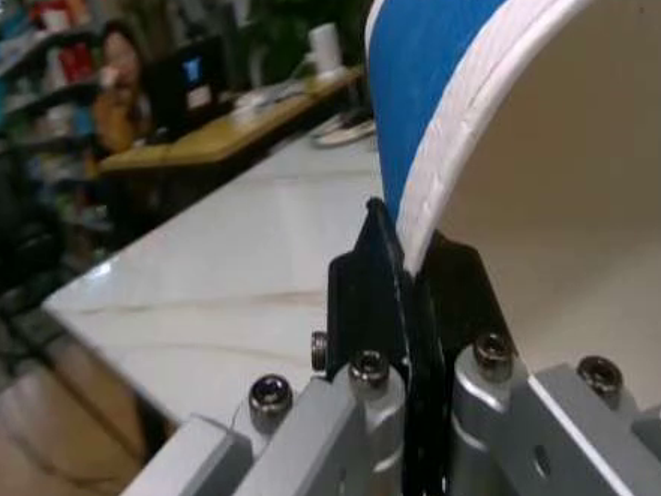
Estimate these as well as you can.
How far into the scene is the surface at (117, 164), counting from the camera? (in centimeters) A rough figure will do. Use a full sentence.

In this image, the depth of the surface at (117, 164) is roughly 206cm.

quick q: the surface at (222, 99) under 270cm from the cam?

Yes

What's the depth to the surface at (349, 80)? (in centimeters) A rough figure will do. Use a full sentence.

By my estimate, the surface at (349, 80) is 193cm from the camera.

How far back from the lens is the surface at (29, 84)? (in centimeters) A rough figure will do. Use a full sentence.

From where the picture was taken, the surface at (29, 84) is about 339cm away.

Given the surface at (144, 197) and the surface at (36, 153), return the one farther from the camera. Use a full sentence.

Looking at the surface at (144, 197) and the surface at (36, 153), the one further back is the surface at (36, 153).

Where along the depth axis is the surface at (119, 451), counting from the camera? (in centimeters) A rough figure will do. Use a full sentence.

The surface at (119, 451) appears at a camera distance of 183cm.

Checking: how far is the surface at (117, 164) from the surface at (144, 197)? (in centimeters) A rough figure will do. Use a full sentence.

Measured point to point, the surface at (117, 164) and the surface at (144, 197) are 24cm apart.

